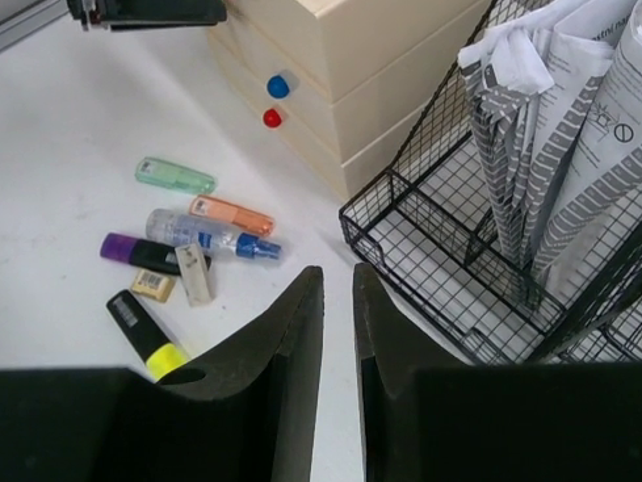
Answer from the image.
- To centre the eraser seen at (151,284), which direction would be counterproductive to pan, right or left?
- right
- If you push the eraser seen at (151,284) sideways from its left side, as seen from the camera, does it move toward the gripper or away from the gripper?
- toward the gripper
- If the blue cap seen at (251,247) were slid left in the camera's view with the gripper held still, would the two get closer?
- no
